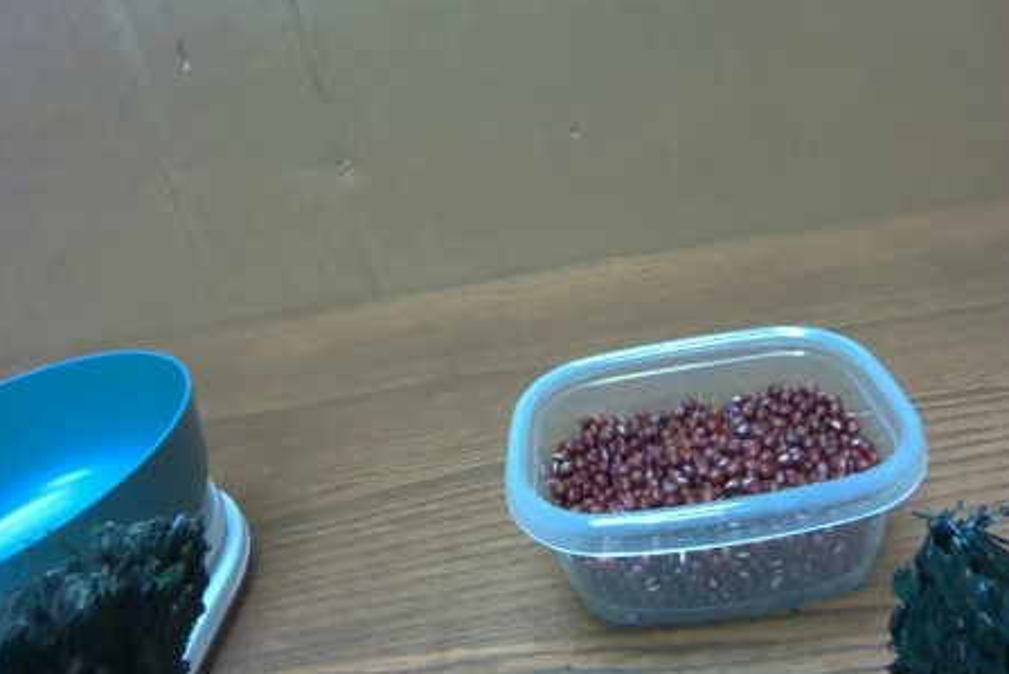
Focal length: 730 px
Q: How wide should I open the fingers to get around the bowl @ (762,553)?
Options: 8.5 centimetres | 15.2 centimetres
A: 15.2 centimetres
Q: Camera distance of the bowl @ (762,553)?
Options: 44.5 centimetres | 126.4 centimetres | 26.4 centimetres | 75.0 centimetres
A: 26.4 centimetres
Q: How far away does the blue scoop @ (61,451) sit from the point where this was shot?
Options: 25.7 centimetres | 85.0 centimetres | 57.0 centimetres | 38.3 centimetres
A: 38.3 centimetres
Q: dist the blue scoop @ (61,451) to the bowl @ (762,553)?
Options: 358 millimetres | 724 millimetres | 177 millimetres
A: 358 millimetres
